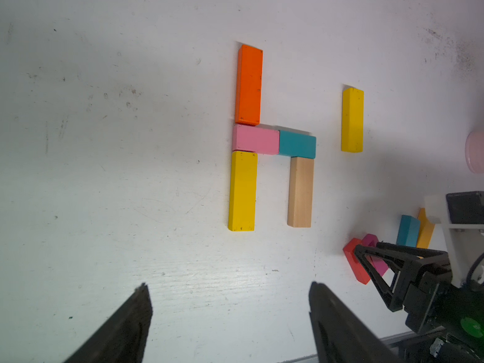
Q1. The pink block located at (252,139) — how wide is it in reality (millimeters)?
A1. 29 mm

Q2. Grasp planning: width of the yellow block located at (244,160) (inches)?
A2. 1.2 in

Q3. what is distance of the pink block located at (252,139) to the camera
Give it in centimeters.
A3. 25.3 cm

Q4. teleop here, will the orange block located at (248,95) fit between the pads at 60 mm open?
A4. Yes

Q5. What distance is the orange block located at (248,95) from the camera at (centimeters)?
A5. 25.4 cm

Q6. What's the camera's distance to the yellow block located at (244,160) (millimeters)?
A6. 250 mm

